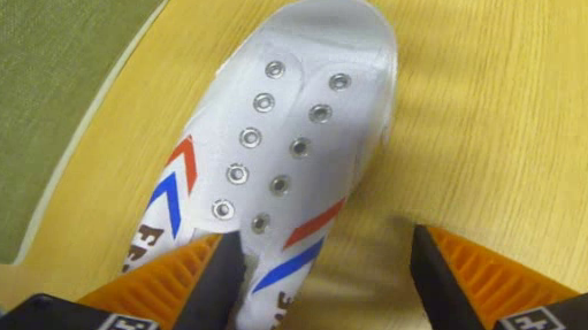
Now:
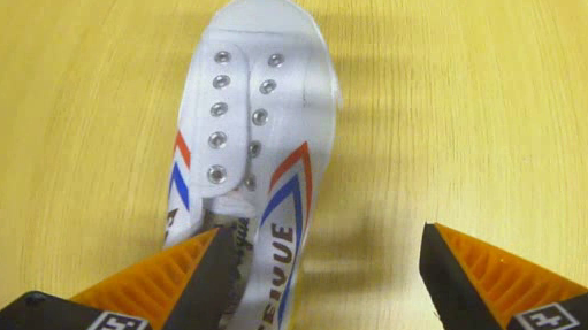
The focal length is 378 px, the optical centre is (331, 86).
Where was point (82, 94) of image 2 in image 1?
[497, 154]
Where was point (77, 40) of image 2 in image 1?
[469, 70]
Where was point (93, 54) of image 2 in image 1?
[504, 97]
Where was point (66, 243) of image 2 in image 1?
out of view
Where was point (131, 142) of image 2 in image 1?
[574, 227]
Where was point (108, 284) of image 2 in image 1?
on the gripper
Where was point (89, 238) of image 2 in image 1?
out of view
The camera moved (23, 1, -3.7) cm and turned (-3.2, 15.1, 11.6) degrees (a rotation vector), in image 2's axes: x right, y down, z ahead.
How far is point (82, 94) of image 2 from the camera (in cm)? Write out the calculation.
In image 1: (497, 154)
Lens distortion: too large to triangulate
Estimated depth ≈ 24.0 cm
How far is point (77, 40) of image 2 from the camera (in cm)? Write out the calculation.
In image 1: (469, 70)
Lens distortion: too large to triangulate
Estimated depth ≈ 26.2 cm
